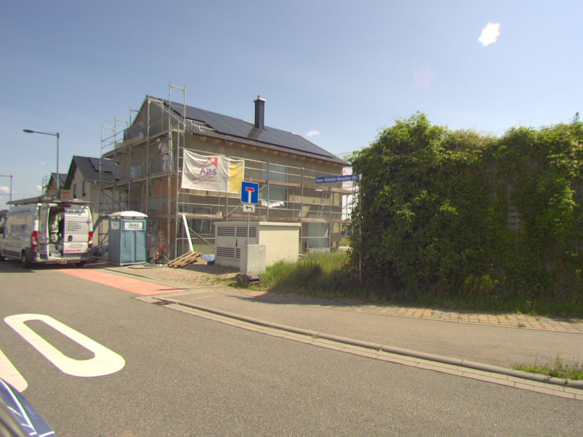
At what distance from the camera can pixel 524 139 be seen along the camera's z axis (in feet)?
27.8

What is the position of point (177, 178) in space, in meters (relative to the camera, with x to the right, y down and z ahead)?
(-5.07, -1.72, 16.73)

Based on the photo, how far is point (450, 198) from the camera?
8.56 meters

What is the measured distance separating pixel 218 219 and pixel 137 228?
383cm

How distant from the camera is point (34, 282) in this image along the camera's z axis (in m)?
11.3

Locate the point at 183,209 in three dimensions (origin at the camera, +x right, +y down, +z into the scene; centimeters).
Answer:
(-513, -43, 1796)

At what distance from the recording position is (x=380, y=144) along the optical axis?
9.25 m

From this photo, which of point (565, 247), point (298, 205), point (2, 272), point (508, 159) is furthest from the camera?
point (298, 205)

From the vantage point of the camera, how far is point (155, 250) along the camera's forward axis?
1677cm

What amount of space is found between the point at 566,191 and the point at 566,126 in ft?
6.06

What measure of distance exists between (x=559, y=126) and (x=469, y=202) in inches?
106

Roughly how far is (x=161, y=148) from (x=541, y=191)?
52.0 ft

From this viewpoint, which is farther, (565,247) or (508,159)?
(508,159)

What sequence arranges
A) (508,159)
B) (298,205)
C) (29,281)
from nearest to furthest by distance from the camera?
(508,159)
(29,281)
(298,205)

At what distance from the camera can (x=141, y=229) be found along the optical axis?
15953mm

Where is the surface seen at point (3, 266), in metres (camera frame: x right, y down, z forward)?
(-11.80, 1.93, 15.84)

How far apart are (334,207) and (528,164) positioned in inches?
680

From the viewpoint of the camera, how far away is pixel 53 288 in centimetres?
1004

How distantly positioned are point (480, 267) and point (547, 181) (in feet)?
7.60

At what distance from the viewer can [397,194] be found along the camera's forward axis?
850 cm

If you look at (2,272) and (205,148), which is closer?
(2,272)

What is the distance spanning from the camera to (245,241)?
13691mm

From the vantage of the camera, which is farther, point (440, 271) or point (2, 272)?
point (2, 272)
